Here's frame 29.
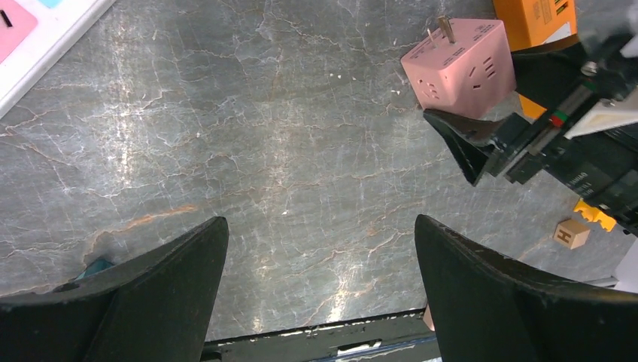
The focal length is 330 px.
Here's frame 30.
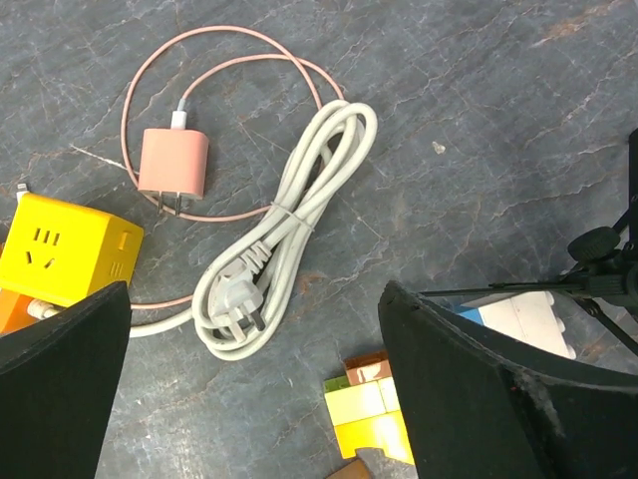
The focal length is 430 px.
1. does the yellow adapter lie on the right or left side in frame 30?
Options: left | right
left
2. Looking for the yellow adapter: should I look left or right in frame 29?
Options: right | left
right
